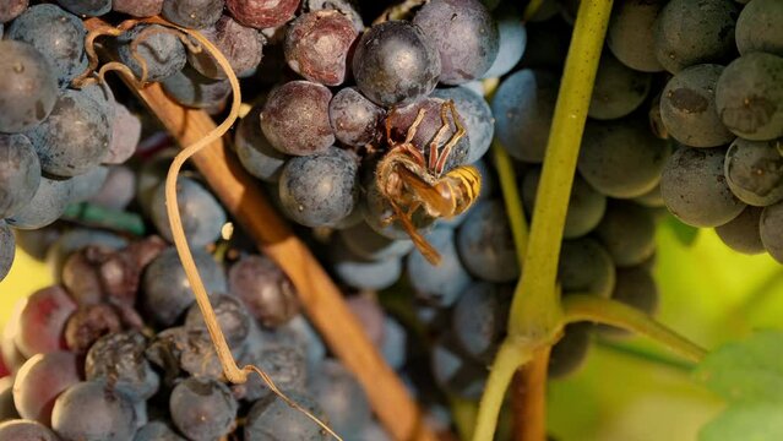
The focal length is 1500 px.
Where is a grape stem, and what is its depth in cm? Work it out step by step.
Location: (629, 322)
Edge pixels: (564, 298), (706, 352)
Size in the image = sqrt((706 - 564)^2 + (352 - 298)^2) = 152 px
Physical size: about 2.4 cm
Depth = focal length * physical size / size in the image = 1500 * 2.4 / 152 = 23.7 cm
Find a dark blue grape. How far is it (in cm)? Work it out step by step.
Location: (525, 113)
Edge pixels: (520, 159), (529, 70)
Size in the image = sqrt((529 - 520)^2 + (159 - 70)^2) = 89 px
Physical size: about 1.4 cm
Depth = focal length * physical size / size in the image = 1500 * 1.4 / 89 = 23.6 cm
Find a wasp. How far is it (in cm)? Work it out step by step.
Location: (425, 179)
Edge pixels: (422, 254), (445, 102)
Size in the image = sqrt((445 - 422)^2 + (254 - 102)^2) = 154 px
Physical size: about 2.2 cm
Depth = focal length * physical size / size in the image = 1500 * 2.2 / 154 = 21.4 cm
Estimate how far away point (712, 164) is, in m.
0.206
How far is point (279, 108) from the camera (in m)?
0.213
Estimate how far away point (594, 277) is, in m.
0.251
